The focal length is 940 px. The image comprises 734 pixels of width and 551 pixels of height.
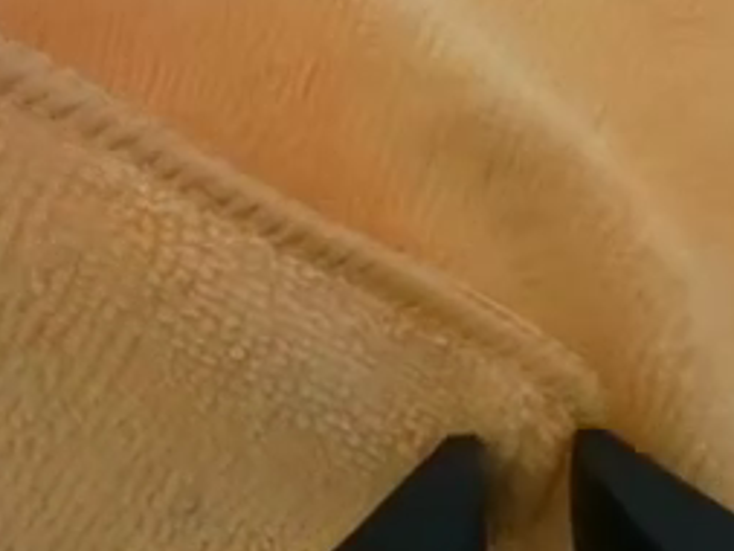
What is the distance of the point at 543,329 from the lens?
106 millimetres

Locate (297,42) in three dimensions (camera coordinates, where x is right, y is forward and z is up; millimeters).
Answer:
(-8, 117, 29)

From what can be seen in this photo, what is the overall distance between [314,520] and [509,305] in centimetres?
3.3

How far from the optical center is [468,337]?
0.102 metres

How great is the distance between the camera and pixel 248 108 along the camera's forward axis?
0.118m

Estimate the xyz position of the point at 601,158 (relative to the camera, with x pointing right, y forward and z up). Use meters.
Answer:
(0.029, 0.115, 0.014)

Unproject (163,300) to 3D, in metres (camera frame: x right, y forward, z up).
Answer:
(-0.022, 0.104, -0.003)

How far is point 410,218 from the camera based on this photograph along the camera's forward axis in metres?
0.112

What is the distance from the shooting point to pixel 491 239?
0.359 ft

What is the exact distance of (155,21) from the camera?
0.122 metres

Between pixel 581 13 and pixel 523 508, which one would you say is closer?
pixel 523 508

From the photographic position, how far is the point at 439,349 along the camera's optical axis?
10.2cm

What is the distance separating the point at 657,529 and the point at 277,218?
0.051 metres

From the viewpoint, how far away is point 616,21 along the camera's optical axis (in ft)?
0.417

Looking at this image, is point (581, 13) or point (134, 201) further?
point (581, 13)

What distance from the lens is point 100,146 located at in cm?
10.4

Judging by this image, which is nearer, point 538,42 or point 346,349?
point 346,349

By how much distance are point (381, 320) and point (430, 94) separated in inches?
1.15

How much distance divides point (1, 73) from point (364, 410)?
0.175 feet

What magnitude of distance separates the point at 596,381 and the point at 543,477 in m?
0.012

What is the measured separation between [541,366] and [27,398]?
5.6 centimetres
